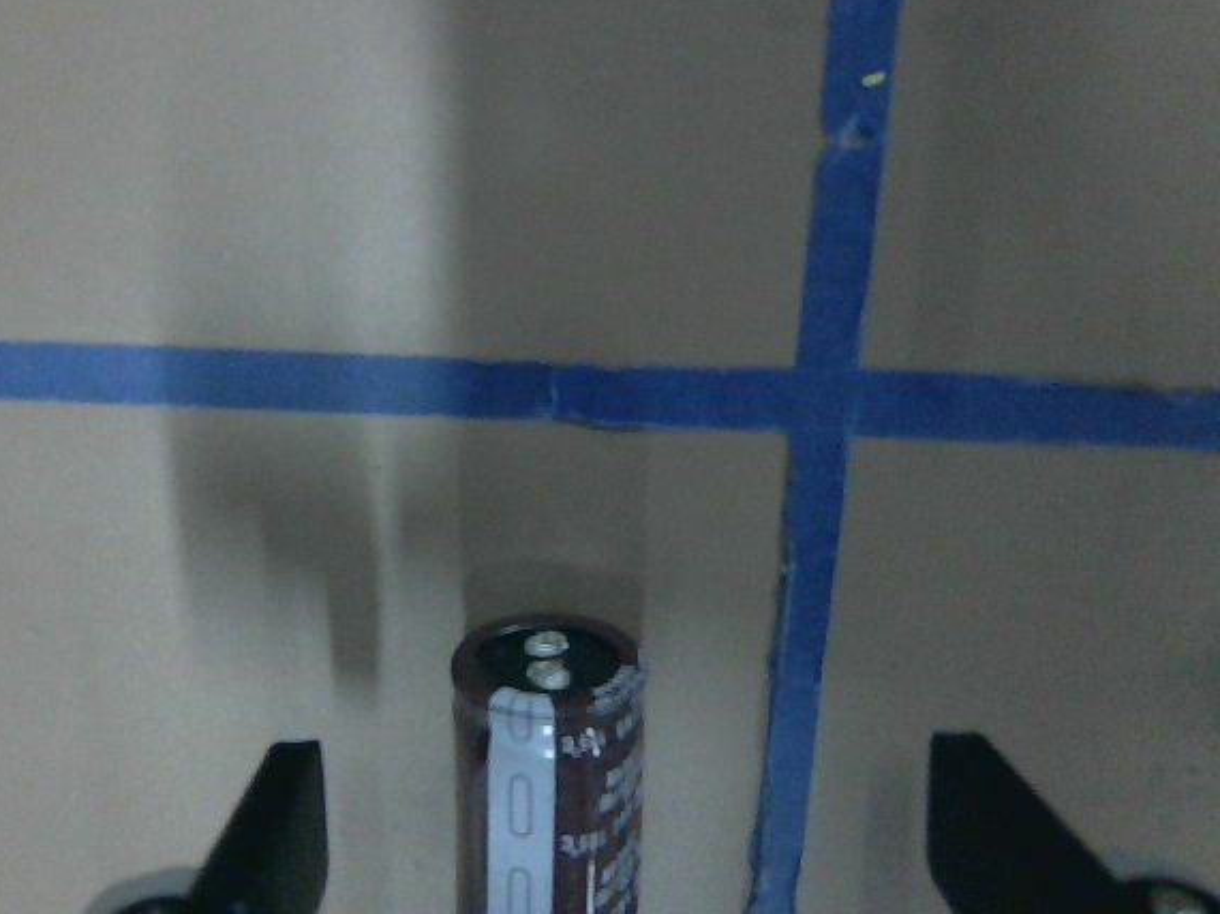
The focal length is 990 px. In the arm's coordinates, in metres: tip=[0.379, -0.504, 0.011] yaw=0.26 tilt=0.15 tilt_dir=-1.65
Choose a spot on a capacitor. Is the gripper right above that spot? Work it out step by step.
Capacitor: pixel (546, 683)
Where the gripper would land: (617, 759)
Gap right in the image: about -0.011 m
Gap up in the image: about 0.021 m
Image right, in the arm's axes = (cos(yaw), sin(yaw)) = (cos(0.26), sin(0.26)) = (0.966, 0.257)
Image up, in the arm's axes = (-sin(yaw), cos(yaw)) = (-0.257, 0.966)
Move = gap right * image right + gap up * image up = -0.011 * (0.966, 0.257) + 0.021 * (-0.257, 0.966) = (-0.016, 0.017) m
Goal = tip + move = (0.379, -0.504) + (-0.016, 0.017) = (0.363, -0.487) m
Length of the move = sqrt((-0.016)^2 + 0.017^2) = 0.023 m
Lined up (within 0.02 m)? 0.023 >= 0.02, so no
